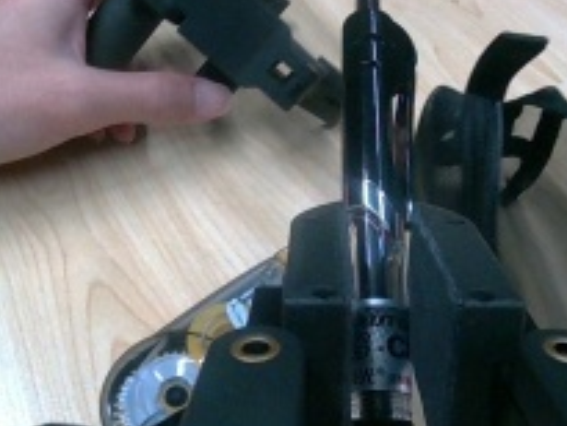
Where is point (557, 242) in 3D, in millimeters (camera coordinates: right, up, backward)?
(124, -13, -264)

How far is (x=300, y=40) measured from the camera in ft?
1.159

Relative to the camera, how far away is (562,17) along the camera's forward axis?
0.388m

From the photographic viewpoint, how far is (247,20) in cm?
23.2

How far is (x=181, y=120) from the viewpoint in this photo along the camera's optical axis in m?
0.258

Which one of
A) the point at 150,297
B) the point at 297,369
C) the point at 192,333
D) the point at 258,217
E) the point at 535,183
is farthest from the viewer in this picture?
the point at 535,183

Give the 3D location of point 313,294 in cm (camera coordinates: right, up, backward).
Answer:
(0.4, -1.1, -7.8)

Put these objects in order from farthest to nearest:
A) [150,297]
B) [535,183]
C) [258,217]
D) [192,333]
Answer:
[535,183], [258,217], [150,297], [192,333]

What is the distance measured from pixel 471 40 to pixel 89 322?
0.901 feet

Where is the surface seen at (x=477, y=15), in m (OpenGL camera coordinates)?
(0.125, 0.127, -0.383)

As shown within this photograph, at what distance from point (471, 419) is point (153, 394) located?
14.0 centimetres

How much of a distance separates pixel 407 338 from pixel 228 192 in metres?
0.187

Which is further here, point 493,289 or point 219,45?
point 219,45

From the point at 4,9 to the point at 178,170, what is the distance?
0.093 m

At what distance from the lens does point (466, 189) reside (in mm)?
187

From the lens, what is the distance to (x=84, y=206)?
0.262 m

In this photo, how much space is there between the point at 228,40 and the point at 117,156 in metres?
0.084

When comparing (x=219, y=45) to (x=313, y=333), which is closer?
(x=313, y=333)

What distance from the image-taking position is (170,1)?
0.227 m

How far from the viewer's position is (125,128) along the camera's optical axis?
27.5cm

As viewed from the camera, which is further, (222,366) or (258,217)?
(258,217)

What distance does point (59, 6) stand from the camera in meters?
0.238

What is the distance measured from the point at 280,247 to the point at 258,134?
7.0 centimetres
